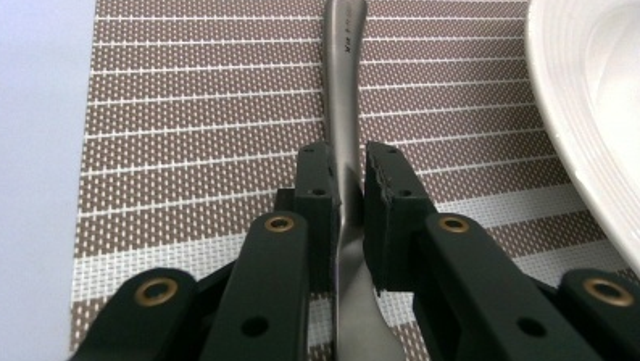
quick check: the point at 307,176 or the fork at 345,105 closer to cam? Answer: The point at 307,176
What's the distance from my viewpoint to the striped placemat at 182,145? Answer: ~0.112 m
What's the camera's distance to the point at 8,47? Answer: ~0.117 m
